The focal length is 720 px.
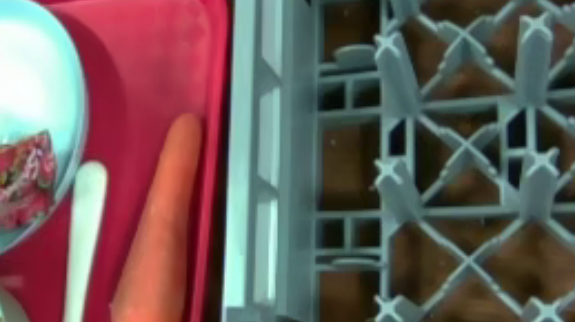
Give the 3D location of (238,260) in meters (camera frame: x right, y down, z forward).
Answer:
(-0.020, 0.040, 0.286)

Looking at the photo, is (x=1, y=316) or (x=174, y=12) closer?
(x=1, y=316)

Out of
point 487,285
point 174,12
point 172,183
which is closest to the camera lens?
point 487,285

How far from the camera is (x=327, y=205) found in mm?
378

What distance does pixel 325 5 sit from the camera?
0.405m

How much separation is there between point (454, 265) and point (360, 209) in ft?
0.167

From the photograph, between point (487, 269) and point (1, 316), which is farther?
point (1, 316)

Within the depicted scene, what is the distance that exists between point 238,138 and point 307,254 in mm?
85

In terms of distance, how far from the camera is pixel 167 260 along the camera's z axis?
0.372 meters

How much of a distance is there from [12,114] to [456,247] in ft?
0.931

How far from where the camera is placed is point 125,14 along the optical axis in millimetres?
450

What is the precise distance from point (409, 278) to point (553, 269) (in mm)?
61

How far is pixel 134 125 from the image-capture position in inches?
16.79

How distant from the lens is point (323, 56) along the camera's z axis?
39.6cm

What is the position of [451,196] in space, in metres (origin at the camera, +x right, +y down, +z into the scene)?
(0.075, 0.018, 0.363)

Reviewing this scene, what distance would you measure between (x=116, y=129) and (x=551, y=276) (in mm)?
244

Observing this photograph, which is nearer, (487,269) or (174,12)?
(487,269)

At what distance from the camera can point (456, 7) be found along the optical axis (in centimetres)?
38.8

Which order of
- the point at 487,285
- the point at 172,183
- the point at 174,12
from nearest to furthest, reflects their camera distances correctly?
the point at 487,285
the point at 172,183
the point at 174,12

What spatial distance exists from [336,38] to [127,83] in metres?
0.127

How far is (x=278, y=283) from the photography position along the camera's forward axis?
1.049ft

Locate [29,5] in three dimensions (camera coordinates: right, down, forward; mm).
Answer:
(-165, -101, 452)

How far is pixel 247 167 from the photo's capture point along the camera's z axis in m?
0.297
